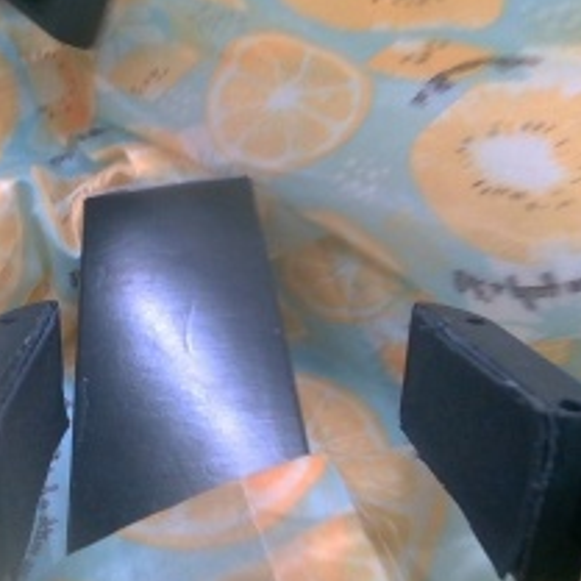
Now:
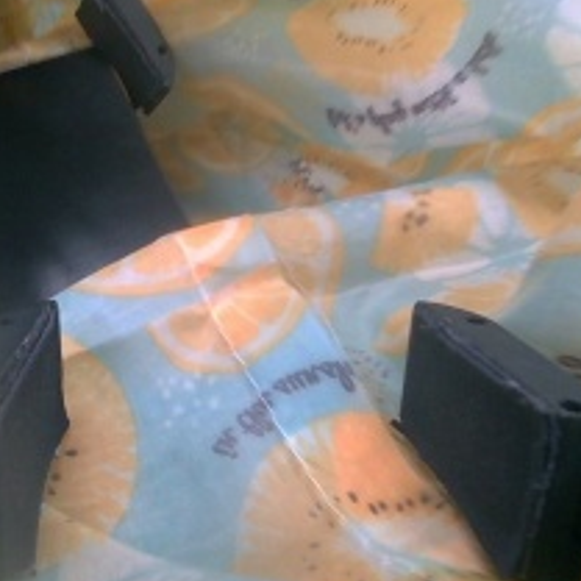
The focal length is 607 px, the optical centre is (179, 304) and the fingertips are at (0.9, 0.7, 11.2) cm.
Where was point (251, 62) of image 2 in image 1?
[365, 203]
